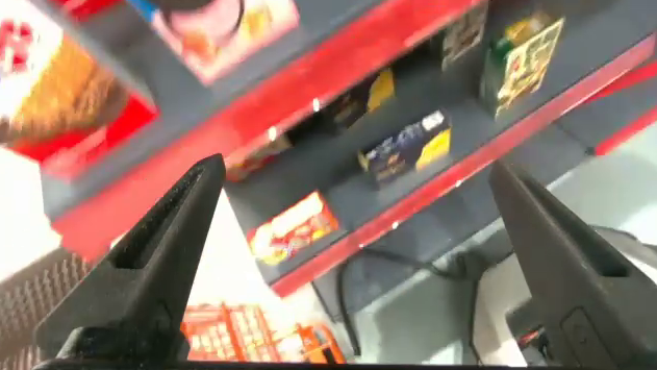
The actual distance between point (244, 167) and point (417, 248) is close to 0.608 metres.
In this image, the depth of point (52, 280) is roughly 0.340 metres.
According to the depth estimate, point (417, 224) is 1.074 metres from the camera.
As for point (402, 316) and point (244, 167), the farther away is point (402, 316).
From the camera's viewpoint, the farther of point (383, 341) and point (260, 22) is point (383, 341).
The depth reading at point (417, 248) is 1.050 metres.
